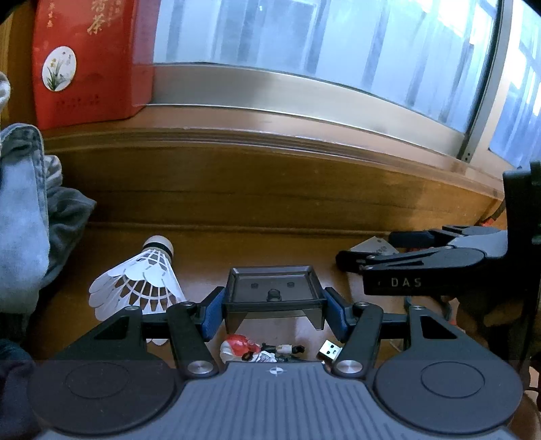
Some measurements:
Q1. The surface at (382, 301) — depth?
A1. 20.8 centimetres.

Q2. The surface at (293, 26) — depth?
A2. 31.6 centimetres.

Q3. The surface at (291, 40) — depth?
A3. 33.3 centimetres.

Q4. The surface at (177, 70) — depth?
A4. 25.3 centimetres.

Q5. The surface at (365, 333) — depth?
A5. 7.9 centimetres.

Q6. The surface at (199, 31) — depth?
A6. 29.6 centimetres.

